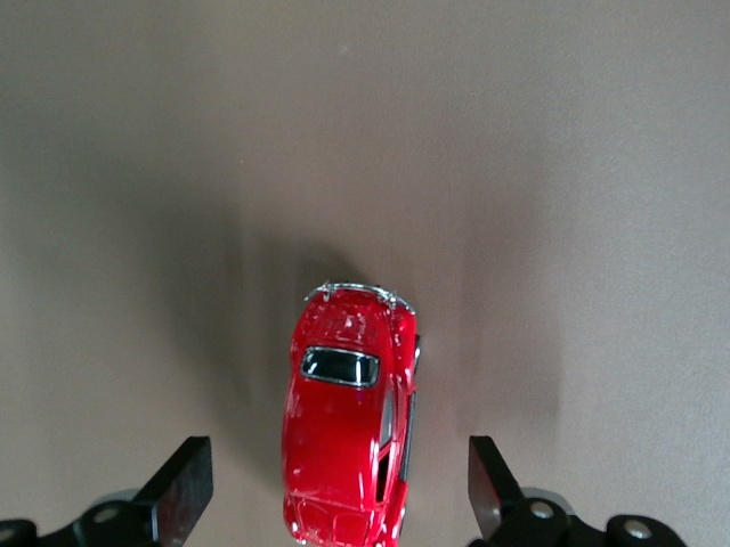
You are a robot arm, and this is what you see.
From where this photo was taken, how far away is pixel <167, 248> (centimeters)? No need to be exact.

18cm.

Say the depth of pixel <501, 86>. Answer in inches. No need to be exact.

6in.

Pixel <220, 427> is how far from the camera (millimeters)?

195mm.

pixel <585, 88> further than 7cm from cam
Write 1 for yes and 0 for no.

1

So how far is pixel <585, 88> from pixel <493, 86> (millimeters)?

28mm.

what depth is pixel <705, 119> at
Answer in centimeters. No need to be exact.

13cm.

